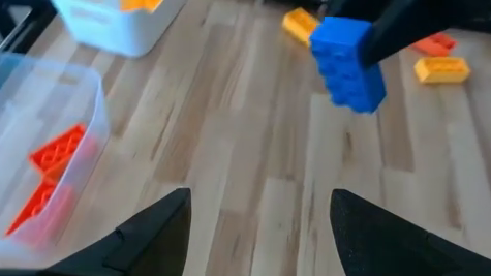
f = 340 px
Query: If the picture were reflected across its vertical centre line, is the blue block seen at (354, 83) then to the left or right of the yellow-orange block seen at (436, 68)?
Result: Right
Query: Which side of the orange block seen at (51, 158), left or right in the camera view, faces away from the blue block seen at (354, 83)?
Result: Left
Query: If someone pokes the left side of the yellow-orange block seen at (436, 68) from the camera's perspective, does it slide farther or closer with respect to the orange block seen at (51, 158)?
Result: Farther
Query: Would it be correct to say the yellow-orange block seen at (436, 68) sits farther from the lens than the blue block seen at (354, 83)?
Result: Yes
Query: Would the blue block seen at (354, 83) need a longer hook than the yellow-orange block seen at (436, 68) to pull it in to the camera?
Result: No
